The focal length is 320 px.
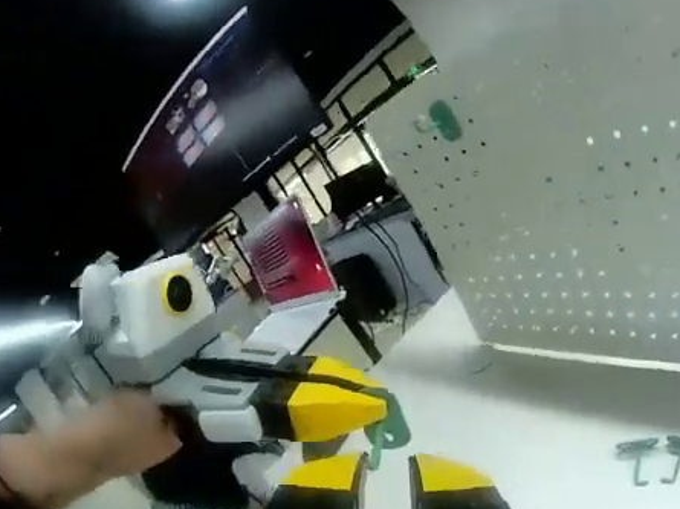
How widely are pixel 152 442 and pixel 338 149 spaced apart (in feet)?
17.127

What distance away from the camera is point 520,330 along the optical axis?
14.51 inches

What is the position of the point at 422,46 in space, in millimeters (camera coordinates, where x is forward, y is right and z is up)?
(3095, 835, 2451)

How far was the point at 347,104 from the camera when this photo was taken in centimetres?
449.6

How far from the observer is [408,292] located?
99.65 inches

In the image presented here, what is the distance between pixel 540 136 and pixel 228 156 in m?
0.592

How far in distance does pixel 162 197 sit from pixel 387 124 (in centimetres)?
66.6

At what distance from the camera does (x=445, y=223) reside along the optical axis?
1.254 feet

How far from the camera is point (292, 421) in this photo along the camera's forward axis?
142 millimetres

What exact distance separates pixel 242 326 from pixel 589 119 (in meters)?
4.286

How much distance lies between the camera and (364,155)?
4771 millimetres

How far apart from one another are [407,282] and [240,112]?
6.915ft

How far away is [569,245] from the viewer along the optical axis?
258mm

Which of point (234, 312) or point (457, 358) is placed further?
point (234, 312)

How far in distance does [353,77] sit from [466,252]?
4.477 meters

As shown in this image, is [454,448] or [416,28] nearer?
[454,448]

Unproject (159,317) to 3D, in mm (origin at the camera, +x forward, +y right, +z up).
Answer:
(163, -105, -31)

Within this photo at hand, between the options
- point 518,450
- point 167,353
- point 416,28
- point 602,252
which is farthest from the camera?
point 416,28

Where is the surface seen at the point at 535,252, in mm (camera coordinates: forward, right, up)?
(295, 203, 8)

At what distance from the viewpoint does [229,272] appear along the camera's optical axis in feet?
15.370

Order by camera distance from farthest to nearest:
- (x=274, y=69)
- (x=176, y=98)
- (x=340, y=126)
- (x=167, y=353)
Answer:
1. (x=340, y=126)
2. (x=176, y=98)
3. (x=274, y=69)
4. (x=167, y=353)

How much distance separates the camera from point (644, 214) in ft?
0.585
